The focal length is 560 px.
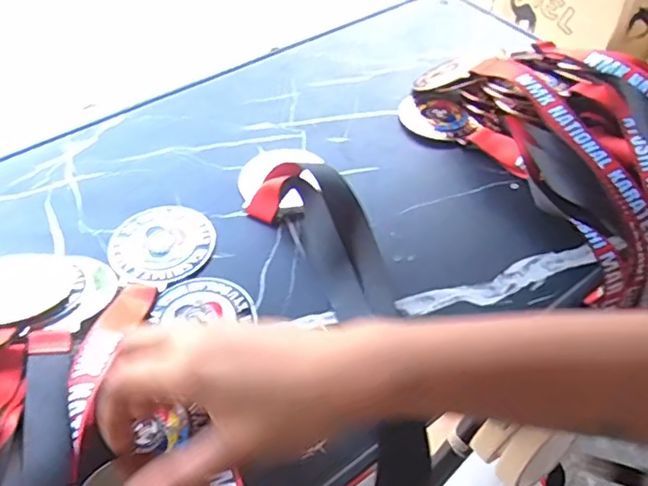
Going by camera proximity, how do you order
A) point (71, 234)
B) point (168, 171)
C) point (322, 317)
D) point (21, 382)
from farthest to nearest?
point (168, 171) → point (71, 234) → point (322, 317) → point (21, 382)

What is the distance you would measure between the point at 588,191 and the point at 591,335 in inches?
7.18

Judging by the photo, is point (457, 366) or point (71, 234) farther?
point (71, 234)

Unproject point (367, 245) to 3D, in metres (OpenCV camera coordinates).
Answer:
(0.032, 0.002, 0.414)

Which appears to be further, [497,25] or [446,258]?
[497,25]

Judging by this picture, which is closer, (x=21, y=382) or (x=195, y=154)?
(x=21, y=382)

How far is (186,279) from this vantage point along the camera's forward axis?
405 millimetres

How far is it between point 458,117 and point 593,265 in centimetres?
19.1

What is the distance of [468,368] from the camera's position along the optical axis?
274 mm

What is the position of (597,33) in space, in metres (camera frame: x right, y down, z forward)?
(0.559, -0.428, 1.160)

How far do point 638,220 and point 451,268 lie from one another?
0.473 feet

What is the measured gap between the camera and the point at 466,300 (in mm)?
400

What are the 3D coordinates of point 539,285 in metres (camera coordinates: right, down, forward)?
(0.158, 0.031, 0.416)

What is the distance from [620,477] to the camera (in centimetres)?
43.6

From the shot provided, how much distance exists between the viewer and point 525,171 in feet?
1.54

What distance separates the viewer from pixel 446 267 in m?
0.43

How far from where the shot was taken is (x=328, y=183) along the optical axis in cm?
42.1

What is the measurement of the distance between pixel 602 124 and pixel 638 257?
12.0 centimetres

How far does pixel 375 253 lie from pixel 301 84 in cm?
24.3

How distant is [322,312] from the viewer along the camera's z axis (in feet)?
1.29

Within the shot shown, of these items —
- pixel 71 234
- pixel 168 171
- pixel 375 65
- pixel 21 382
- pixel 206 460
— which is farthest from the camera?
pixel 375 65

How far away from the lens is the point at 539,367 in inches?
11.03

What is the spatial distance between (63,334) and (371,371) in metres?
0.20
